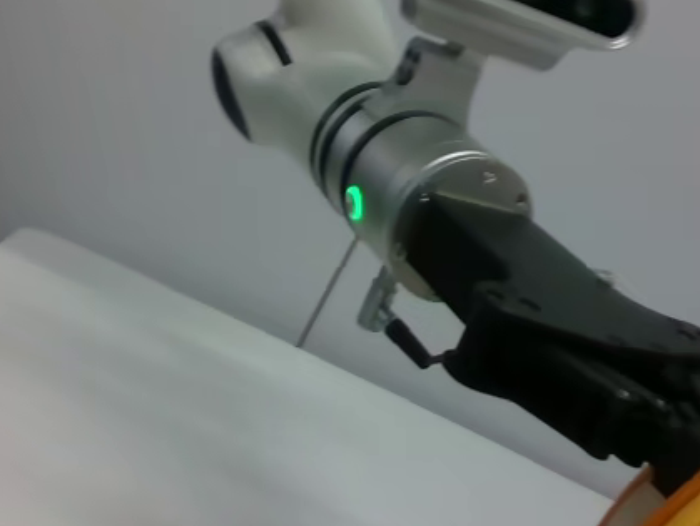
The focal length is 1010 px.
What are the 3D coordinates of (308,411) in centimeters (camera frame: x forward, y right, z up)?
(79.1, -3.3, -11.6)

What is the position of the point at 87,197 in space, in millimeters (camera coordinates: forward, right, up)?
(852, -218, 54)

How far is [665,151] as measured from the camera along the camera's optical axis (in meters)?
0.842

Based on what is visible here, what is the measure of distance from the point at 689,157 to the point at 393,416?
0.332 metres

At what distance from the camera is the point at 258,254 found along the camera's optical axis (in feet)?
2.853

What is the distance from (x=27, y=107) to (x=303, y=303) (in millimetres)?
276

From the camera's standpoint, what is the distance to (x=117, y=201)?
0.854 m

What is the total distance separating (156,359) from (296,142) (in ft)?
1.103

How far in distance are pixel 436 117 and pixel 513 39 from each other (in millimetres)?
42

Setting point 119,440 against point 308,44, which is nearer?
point 308,44

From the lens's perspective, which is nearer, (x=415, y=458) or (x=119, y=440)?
(x=119, y=440)

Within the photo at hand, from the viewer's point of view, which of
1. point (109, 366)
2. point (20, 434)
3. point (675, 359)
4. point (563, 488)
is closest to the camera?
point (675, 359)

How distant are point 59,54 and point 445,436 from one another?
1.484 feet

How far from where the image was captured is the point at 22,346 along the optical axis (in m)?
0.657

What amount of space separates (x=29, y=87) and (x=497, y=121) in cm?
37.9

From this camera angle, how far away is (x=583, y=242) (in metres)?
0.863

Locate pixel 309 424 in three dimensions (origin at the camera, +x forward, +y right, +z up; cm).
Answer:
(76.7, -3.0, -12.3)

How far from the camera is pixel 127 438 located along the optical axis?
60.9cm

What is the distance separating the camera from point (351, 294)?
88.4cm

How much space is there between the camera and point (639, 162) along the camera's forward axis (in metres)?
0.845

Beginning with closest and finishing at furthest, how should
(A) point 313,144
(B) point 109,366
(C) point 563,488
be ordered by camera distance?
1. (A) point 313,144
2. (B) point 109,366
3. (C) point 563,488

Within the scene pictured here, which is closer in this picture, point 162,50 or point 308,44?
point 308,44

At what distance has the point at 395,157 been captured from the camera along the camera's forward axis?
0.379m
